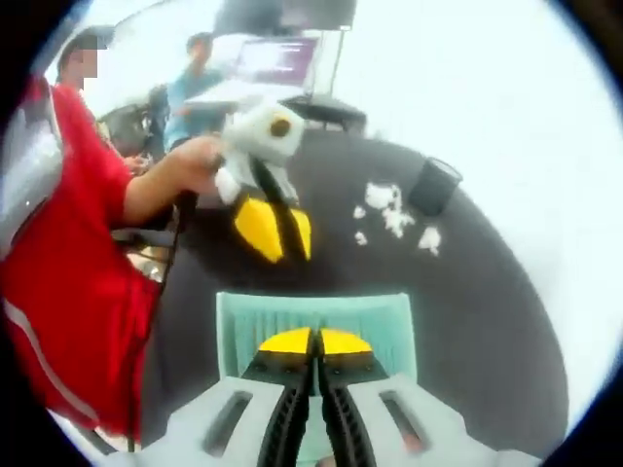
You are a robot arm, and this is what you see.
How far is the spot at pixel (190, 369) from where the picture was taken? Use mm. Digits only.
Answer:
125
How far is the spot at pixel (260, 260) from where the picture was taken? Use mm. Digits only.
Answer:
227
How far is the spot at pixel (444, 385) from where the picture was taken? Use mm. Digits only.
Answer:
138
How far is the spot at pixel (328, 197) from where the picture was taken? Use mm. Digits only.
Answer:
342
How far is the spot at pixel (442, 152) from where the picture was taken? Use mm. Digits only.
Answer:
616
How far is the spot at pixel (194, 272) from where the picture was taken? Use mm. Digits only.
Answer:
197
